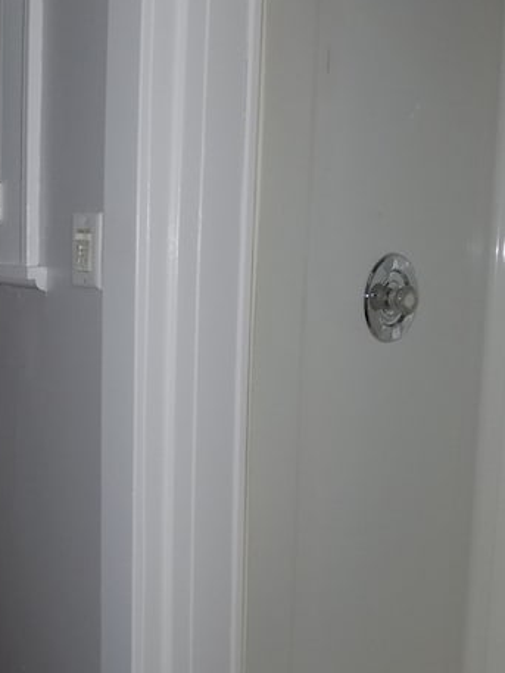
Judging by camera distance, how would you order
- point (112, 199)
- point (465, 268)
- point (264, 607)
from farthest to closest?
point (465, 268), point (264, 607), point (112, 199)

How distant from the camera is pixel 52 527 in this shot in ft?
4.69

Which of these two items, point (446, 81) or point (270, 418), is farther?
point (446, 81)

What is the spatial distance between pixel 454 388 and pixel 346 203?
0.58 metres

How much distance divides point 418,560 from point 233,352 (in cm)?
82

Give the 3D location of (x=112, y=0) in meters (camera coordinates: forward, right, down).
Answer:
(1.19, -0.20, -0.48)

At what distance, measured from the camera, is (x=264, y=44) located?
130 cm

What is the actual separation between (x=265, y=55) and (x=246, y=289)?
373 mm

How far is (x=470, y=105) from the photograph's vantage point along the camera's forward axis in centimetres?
178

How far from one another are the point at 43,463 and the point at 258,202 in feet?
1.91

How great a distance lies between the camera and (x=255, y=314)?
136cm

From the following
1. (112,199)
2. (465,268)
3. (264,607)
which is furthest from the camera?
(465,268)

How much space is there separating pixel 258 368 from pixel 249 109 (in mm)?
418

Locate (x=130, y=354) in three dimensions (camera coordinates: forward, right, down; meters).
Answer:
(1.20, -0.18, 0.03)

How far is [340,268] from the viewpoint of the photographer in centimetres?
152

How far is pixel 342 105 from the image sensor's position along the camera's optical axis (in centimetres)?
147

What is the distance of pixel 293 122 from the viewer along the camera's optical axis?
1.38 meters

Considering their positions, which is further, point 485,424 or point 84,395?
point 485,424

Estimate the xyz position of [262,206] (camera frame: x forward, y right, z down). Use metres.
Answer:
(1.34, 0.02, -0.21)

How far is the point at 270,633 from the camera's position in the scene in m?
1.47

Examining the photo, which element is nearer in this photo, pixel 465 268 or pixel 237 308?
pixel 237 308

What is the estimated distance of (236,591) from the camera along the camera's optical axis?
1.37 m

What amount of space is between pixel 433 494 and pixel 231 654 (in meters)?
0.67
